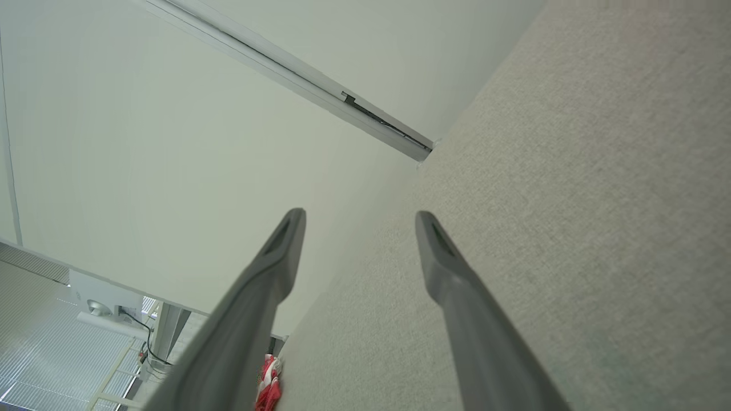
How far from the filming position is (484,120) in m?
0.32

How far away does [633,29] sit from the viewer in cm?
18.8

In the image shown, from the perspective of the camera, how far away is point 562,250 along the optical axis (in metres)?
0.17

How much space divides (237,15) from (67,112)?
53.5 centimetres

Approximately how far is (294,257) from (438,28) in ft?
2.05

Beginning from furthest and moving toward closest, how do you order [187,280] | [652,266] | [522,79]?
[187,280] → [522,79] → [652,266]

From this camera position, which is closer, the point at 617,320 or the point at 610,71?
the point at 617,320

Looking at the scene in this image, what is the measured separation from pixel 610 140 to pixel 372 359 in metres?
0.28

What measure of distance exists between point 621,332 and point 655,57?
0.557 ft

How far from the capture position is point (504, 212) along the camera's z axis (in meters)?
0.22

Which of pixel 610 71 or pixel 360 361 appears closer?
pixel 610 71

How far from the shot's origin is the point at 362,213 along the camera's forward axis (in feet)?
2.71

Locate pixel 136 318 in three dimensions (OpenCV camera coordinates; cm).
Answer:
(-110.7, 57.1, 131.1)

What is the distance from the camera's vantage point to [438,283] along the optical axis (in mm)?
81

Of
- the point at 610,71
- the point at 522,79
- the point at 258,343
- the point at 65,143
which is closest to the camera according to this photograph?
the point at 258,343

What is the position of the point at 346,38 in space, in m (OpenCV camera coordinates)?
(-0.037, -0.340, 0.576)

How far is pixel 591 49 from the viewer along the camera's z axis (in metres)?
0.22

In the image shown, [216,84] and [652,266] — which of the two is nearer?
[652,266]

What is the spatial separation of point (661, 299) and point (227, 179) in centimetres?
83.7

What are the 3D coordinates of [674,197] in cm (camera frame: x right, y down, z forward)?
(15.2, -0.2, 12.9)

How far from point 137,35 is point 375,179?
62.7 cm

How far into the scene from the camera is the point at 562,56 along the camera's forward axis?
0.798 ft

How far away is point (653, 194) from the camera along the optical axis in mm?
138
